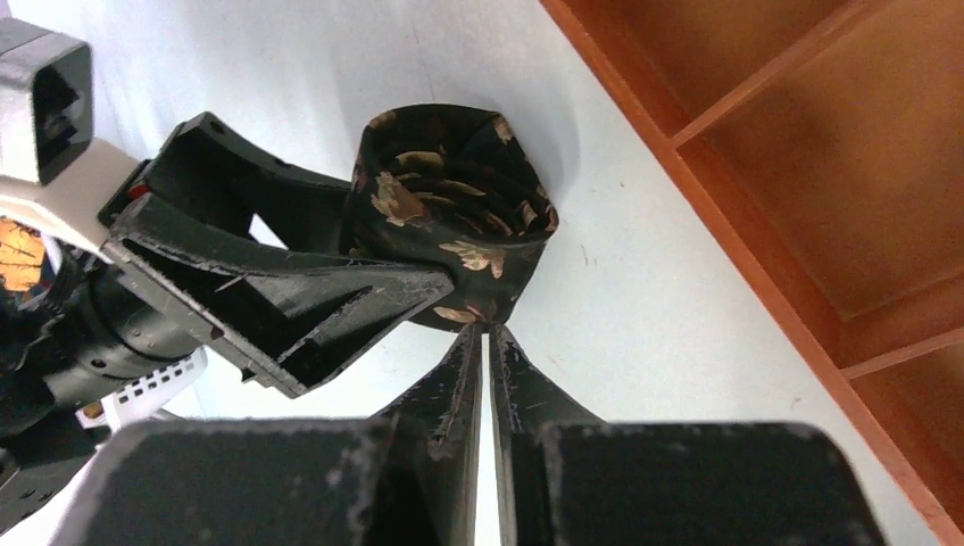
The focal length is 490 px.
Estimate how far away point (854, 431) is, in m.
0.186
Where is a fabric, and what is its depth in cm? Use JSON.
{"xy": [416, 176], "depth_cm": 22.5}
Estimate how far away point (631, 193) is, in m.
0.212
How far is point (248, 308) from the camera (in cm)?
19.2
